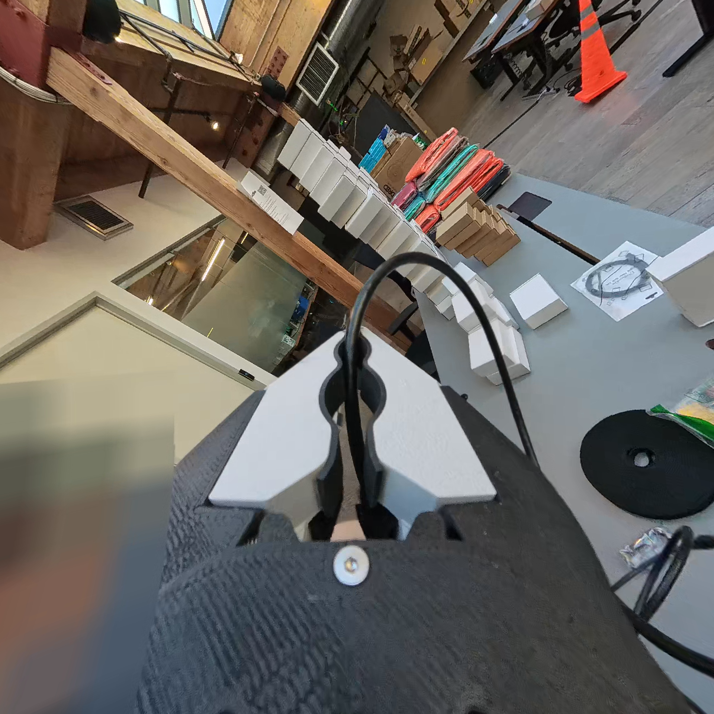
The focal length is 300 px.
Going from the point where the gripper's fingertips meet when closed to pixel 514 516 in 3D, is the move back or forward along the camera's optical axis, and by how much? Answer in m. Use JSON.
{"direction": "back", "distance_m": 0.092}

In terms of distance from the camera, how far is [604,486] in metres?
0.55

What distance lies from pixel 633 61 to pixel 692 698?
162.77 inches

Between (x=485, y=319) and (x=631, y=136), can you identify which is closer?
(x=485, y=319)

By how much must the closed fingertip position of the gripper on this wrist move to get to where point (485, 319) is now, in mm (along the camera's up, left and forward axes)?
(14, -96, 68)

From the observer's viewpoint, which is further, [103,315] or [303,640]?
[103,315]

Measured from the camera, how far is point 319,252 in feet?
7.15

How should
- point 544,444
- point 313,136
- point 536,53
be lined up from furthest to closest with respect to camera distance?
point 536,53
point 313,136
point 544,444

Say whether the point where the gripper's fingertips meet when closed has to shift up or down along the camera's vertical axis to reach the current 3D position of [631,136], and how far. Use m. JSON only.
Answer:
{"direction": "up", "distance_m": 1.511}

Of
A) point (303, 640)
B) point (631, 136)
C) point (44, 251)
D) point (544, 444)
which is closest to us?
point (303, 640)

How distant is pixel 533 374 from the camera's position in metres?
0.83

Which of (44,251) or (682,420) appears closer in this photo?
(682,420)

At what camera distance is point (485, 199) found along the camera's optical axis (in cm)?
164.0

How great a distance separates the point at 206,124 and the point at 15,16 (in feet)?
13.02

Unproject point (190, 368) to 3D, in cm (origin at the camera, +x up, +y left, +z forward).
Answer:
(-9.6, 141.3, 254.9)

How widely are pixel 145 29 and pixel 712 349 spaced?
4590 mm

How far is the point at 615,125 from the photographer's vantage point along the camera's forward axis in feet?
7.47

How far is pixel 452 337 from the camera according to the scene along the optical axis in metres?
1.23

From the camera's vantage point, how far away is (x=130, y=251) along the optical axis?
9.101 feet

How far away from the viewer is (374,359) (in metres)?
0.11

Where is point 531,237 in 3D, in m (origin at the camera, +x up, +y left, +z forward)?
(0.467, -0.681, 1.170)

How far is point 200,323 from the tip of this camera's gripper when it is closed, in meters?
3.12

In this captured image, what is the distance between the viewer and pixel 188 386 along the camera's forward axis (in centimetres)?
243.2

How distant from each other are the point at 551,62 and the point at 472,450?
216.70 inches

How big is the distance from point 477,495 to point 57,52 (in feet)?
8.61

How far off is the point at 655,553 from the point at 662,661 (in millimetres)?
134

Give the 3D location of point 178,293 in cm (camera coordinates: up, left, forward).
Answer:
(62.2, 175.3, 293.9)
